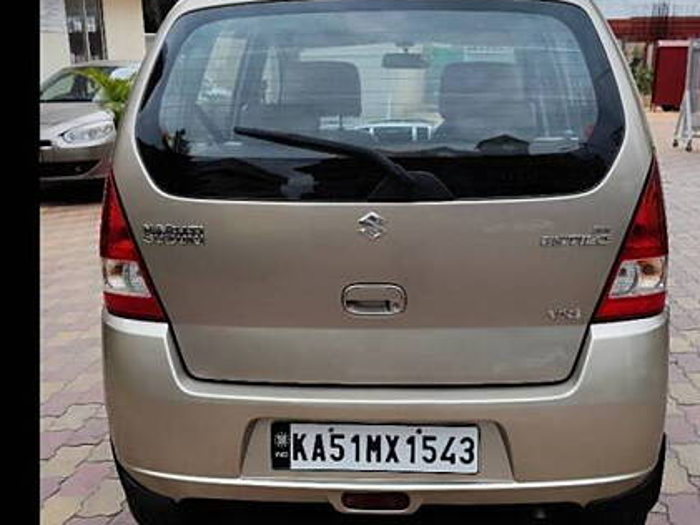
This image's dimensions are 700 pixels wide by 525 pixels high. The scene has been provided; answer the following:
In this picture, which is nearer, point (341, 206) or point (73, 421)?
point (341, 206)

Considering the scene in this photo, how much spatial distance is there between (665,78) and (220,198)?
53.3 ft

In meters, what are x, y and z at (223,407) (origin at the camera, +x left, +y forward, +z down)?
(0.32, 2.25, 0.37)

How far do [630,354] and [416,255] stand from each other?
61 cm

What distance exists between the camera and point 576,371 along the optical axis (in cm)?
219

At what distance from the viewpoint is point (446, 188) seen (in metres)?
2.17

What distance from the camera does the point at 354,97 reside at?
2.34 metres

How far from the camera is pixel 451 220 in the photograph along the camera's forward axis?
2.15 metres

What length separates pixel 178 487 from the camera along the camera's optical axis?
2363 mm

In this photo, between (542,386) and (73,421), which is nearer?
(542,386)

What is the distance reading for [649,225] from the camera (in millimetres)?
2206

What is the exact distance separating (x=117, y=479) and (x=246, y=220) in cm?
156

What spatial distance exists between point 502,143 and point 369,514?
1038 millimetres

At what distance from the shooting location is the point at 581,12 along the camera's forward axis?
7.86ft

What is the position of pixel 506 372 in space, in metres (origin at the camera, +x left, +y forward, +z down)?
(-0.40, 2.19, 0.28)

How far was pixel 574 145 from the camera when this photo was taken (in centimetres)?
222

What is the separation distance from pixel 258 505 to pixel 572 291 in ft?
4.56

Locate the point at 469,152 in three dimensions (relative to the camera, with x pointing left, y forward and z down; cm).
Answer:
(-30, 220, -28)

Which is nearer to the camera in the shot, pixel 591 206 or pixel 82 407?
pixel 591 206

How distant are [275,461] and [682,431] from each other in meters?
2.08

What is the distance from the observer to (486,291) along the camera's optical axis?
2160 millimetres
